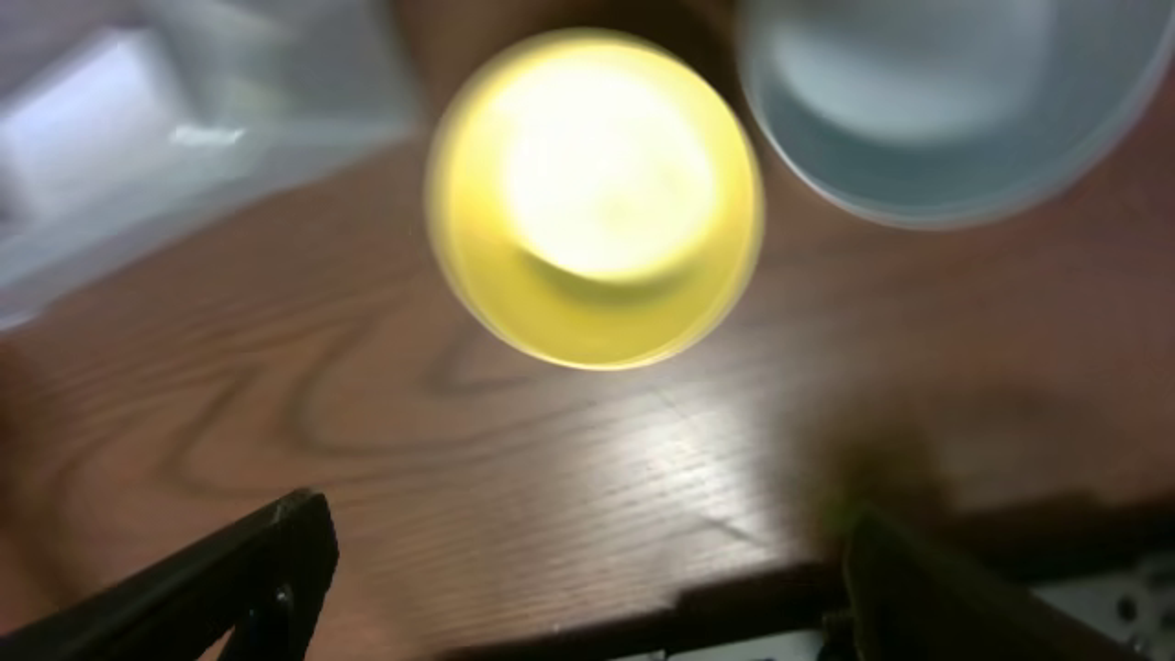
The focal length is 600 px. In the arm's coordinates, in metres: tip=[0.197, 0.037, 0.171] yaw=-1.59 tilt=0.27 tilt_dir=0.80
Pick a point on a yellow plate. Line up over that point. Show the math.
Yellow plate: at (592, 191)
Going straight down, the gripper lands at: (662, 317)
Error right in the image ≈ -0.033 m
Error up in the image ≈ 0.051 m
Image right, in the arm's axes = (cos(yaw), sin(yaw)) = (cos(-1.59), sin(-1.59)) = (-0.019, -1.000)
Image up, in the arm's axes = (-sin(yaw), cos(yaw)) = (1.000, -0.019)
Move = error right × image right + error up × image up = -0.033 × (-0.019, -1.000) + 0.051 × (1.000, -0.019) = (0.052, 0.032) m
Target = tip + move = (0.197, 0.037) + (0.052, 0.032) = (0.249, 0.069) m
Length of the move = √(0.052² + 0.032²) = 0.061 m
Already lined up (within 0.02 m)? 0.061 ≥ 0.02, so no
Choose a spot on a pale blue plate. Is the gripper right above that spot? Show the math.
Pale blue plate: at (955, 100)
Going straight down, the gripper lands at: (662, 317)
Error right in the image ≈ 0.107 m
Error up in the image ≈ 0.087 m
Image right, in the arm's axes = (cos(yaw), sin(yaw)) = (cos(-1.59), sin(-1.59)) = (-0.019, -1.000)
Image up, in the arm's axes = (-sin(yaw), cos(yaw)) = (1.000, -0.019)
Move = error right × image right + error up × image up = 0.107 × (-0.019, -1.000) + 0.087 × (1.000, -0.019) = (0.085, -0.109) m
Target = tip + move = (0.197, 0.037) + (0.085, -0.109) = (0.282, -0.072) m
Length of the move = √(0.085² + (-0.109)²) = 0.138 m
Lined up (within 0.02 m)? 0.138 ≥ 0.02, so no
